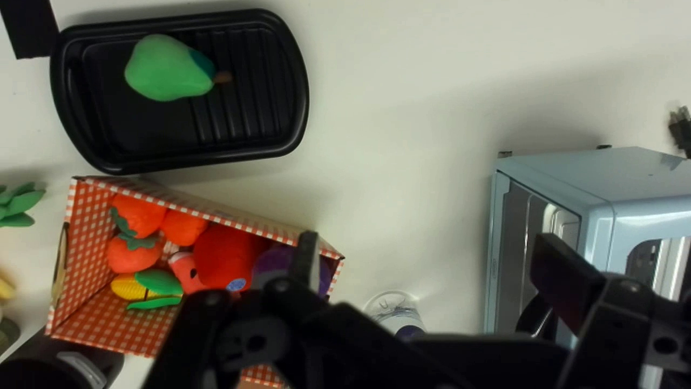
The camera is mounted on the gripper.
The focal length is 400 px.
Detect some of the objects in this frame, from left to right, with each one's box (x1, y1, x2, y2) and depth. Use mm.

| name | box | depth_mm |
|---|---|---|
| green toy pear | [0, 182, 45, 227] | 410 |
| green toy leaves | [0, 213, 35, 227] | 423 |
| green toy leaves | [6, 190, 45, 216] | 416 |
| red checkered box | [46, 177, 343, 387] | 438 |
| black tray | [50, 10, 309, 175] | 450 |
| red toy tomato | [106, 234, 163, 273] | 428 |
| red toy tomato | [111, 193, 167, 239] | 415 |
| green toy leaves | [118, 232, 158, 251] | 430 |
| green toy pear | [124, 34, 232, 102] | 370 |
| green toy leaves | [126, 297, 182, 310] | 468 |
| green toy leaves | [134, 269, 184, 295] | 463 |
| red toy tomato | [160, 210, 208, 246] | 434 |
| clear plastic bottle | [364, 291, 425, 339] | 516 |
| light blue toaster oven | [485, 147, 691, 333] | 306 |

